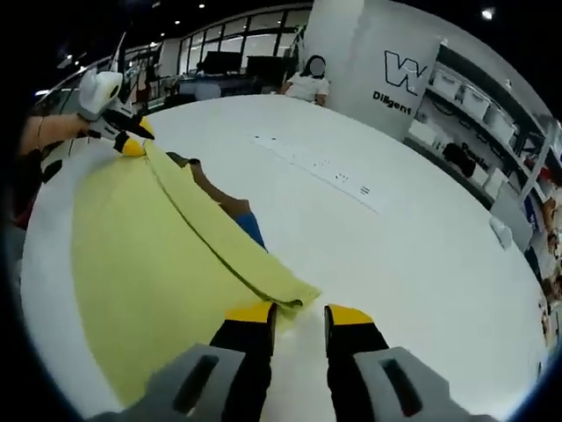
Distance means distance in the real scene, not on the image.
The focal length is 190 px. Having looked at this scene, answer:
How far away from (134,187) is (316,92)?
6.820ft

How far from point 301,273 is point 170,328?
4.44 inches

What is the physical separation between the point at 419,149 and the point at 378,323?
2.156 metres

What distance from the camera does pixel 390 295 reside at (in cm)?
14.8

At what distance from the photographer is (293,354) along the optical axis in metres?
0.103

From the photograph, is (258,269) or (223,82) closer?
(258,269)

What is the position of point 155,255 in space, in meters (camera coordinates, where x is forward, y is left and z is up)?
(0.124, 0.114, -0.029)

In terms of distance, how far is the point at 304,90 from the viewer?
1.653 meters

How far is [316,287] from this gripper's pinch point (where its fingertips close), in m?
0.018

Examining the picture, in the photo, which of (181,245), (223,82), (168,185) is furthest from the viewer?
(223,82)

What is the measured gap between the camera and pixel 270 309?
0.311 ft

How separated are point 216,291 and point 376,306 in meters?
0.132

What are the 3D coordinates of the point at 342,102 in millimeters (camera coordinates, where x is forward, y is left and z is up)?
(1997, -657, 1548)

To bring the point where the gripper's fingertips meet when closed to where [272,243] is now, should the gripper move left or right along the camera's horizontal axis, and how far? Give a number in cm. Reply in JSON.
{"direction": "left", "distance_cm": 2.8}

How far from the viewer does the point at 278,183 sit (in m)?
0.234

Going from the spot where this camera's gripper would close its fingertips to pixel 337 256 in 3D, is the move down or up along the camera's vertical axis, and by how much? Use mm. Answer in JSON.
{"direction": "up", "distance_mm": 22}

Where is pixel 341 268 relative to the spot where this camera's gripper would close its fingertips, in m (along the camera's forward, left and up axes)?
(0.034, -0.034, 0.012)

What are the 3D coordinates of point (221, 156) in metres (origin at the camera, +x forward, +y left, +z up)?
(0.259, 0.107, 0.099)

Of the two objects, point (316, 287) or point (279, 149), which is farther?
point (279, 149)

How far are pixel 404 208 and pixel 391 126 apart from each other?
2.224 metres

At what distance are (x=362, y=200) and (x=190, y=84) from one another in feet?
8.666

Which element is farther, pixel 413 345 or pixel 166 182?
pixel 166 182

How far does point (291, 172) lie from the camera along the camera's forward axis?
0.847 feet

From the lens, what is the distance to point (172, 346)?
0.084m

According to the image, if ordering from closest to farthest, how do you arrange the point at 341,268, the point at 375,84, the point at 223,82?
the point at 341,268 → the point at 223,82 → the point at 375,84

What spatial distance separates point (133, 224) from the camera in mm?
135

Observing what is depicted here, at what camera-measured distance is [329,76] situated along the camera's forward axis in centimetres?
166.5
